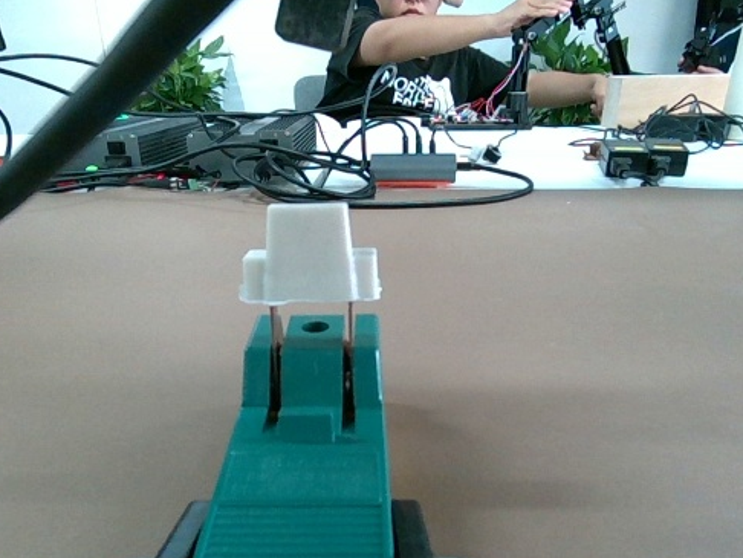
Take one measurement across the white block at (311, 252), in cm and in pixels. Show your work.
True size ≈ 3.8 cm
Opposite edges: (245, 255), (375, 251)
Size in the image = √((375 - 245)² + (255 - 251)²) = 130 px
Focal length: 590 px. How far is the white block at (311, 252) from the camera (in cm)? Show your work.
Distance from the camera = focal length · true size / size in the image = 590 · 3.8 / 130 = 17.2 cm
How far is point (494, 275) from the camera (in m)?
0.374
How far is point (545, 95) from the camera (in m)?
2.095
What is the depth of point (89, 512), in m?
0.186
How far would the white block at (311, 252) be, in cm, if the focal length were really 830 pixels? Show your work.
Distance from the camera = focal length · true size / size in the image = 830 · 3.8 / 130 = 24.3 cm
